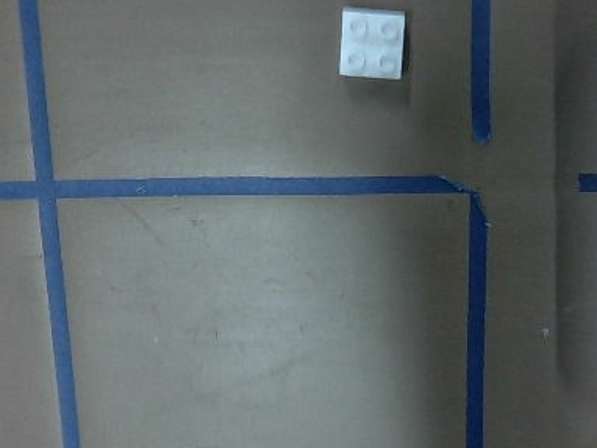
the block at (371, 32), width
Approx. 3.1 cm.

